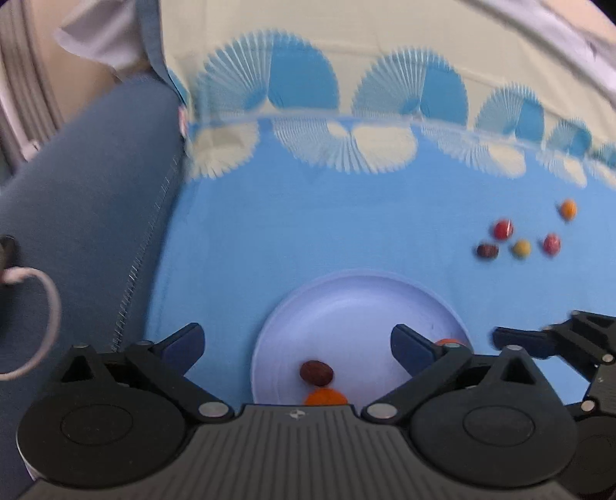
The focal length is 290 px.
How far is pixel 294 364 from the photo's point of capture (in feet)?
0.769

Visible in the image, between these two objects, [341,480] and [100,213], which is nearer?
[341,480]

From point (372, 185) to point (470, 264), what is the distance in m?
0.182

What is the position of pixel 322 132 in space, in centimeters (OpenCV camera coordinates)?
(4.1, -23.0, 49.2)

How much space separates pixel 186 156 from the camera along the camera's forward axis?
442mm

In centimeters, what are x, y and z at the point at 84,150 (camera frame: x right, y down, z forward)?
(-24.1, -11.9, 23.7)

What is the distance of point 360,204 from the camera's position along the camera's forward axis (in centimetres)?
38.4

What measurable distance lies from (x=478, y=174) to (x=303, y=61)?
0.377m

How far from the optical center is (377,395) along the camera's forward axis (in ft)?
0.715

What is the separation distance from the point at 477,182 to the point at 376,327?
0.349 meters

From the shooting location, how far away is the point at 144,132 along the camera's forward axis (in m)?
0.318

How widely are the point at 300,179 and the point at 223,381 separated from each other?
0.304 meters

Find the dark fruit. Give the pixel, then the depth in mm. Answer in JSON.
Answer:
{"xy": [316, 372], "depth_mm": 221}

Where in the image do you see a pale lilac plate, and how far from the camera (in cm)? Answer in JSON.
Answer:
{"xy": [346, 300], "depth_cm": 27.3}

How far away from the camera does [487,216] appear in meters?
0.368

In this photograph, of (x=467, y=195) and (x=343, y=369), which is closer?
(x=343, y=369)

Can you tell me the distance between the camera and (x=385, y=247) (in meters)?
0.336

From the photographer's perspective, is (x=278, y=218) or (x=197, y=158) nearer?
(x=278, y=218)

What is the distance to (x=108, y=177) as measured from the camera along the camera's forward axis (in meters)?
0.241
